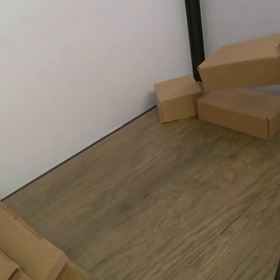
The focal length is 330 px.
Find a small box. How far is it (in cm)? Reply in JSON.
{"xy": [177, 99], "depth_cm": 77.3}
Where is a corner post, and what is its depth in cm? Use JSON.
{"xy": [190, 17], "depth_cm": 91.0}
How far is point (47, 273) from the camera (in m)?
0.48
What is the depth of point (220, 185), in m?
0.58
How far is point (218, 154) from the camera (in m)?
0.65
